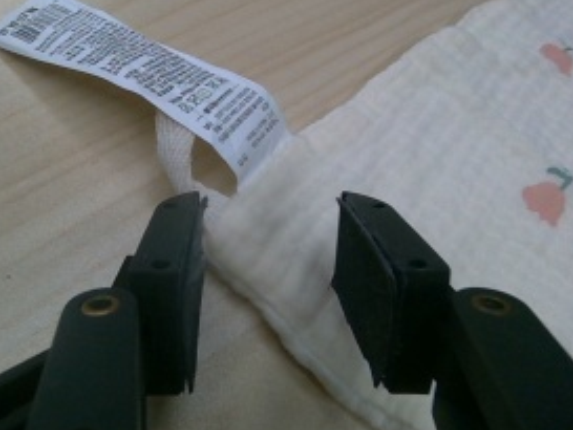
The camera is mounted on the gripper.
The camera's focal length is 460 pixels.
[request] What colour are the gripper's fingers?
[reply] The gripper's fingers are black.
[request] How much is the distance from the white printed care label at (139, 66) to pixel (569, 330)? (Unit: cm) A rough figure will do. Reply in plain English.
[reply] Straight-line distance, the white printed care label at (139, 66) to pixel (569, 330): 14 cm.
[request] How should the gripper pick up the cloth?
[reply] Pinch its corner gently
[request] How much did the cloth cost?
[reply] I can't tell from the photo how much the cloth cost.
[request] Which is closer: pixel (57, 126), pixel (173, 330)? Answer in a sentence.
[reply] In this photo, of pixel (57, 126) and pixel (173, 330), the one closer to the camera is pixel (173, 330).
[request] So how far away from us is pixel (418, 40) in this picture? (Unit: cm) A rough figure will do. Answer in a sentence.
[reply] From where the picture was taken, pixel (418, 40) is about 18 cm away.
